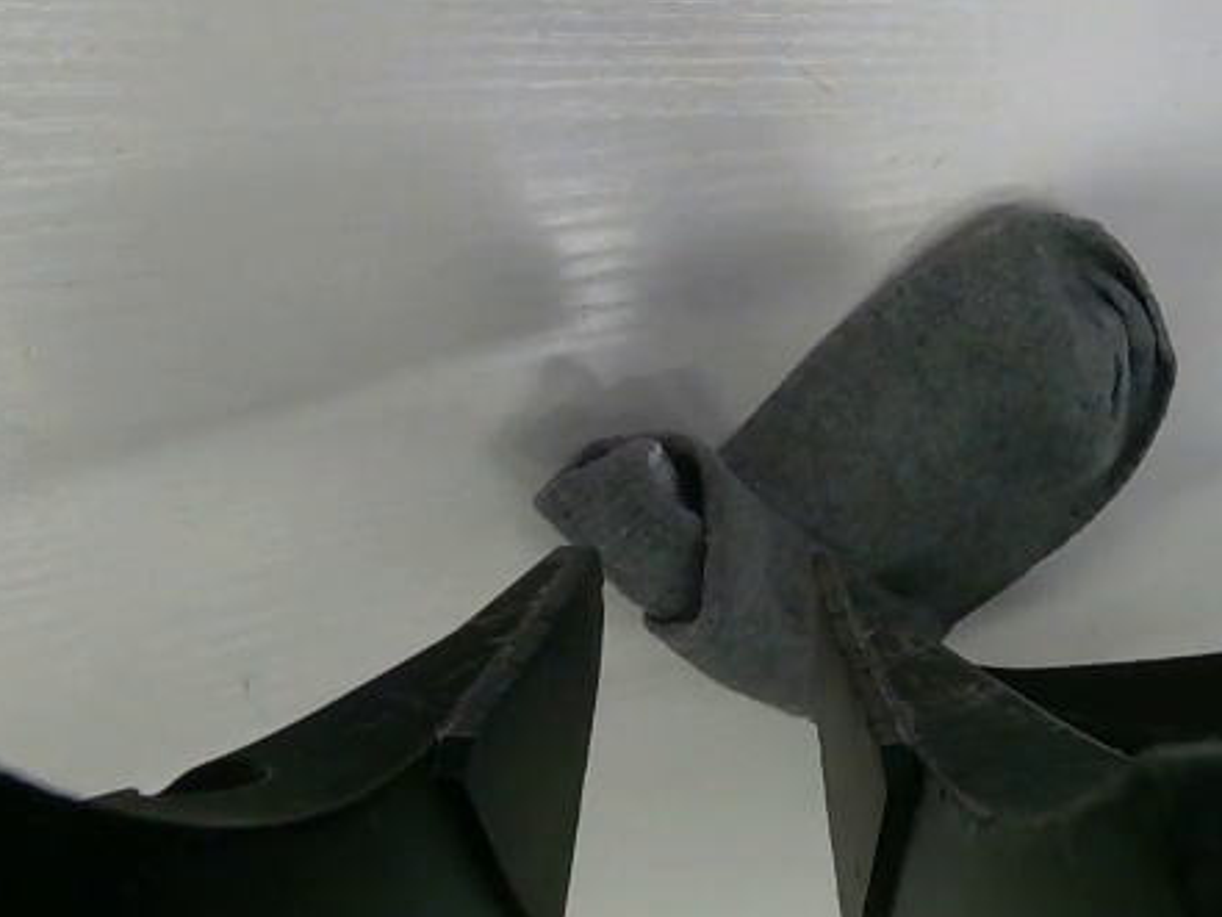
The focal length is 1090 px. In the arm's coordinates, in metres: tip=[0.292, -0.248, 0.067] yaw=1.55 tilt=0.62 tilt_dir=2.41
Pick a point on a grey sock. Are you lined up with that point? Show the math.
Grey sock: pixel (968, 419)
Where the gripper would land if lowered straight down: (581, 422)
Gap right in the picture ≈ 0.078 m
Gap up in the picture ≈ -0.011 m
Picture right, in the arm's axes = (cos(yaw), sin(yaw)) = (cos(1.55), sin(1.55)) = (0.021, 1.000)
Picture up, in the arm's axes = (-sin(yaw), cos(yaw)) = (-1.000, 0.021)
Move = gap right · picture right + gap up · picture up = 0.078 · (0.021, 1.000) + (-0.011) · (-1.000, 0.021) = (0.013, 0.078) m
Goal = tip + move = (0.292, -0.248) + (0.013, 0.078) = (0.305, -0.170) m
Length of the move = √(0.013² + 0.078²) = 0.079 m
Lined up (within 0.02 m)? 0.079 ≥ 0.02, so no
